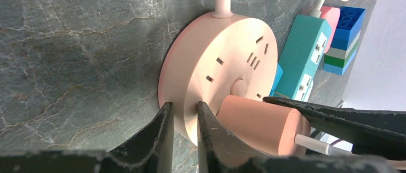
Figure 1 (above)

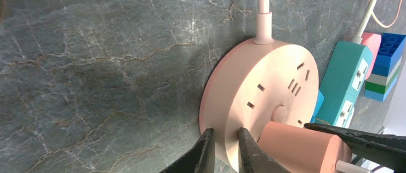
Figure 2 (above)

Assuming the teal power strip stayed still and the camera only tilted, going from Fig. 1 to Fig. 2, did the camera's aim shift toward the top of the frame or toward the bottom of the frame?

toward the top of the frame

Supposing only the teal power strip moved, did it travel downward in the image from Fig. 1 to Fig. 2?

yes

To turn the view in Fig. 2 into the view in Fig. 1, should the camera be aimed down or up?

down

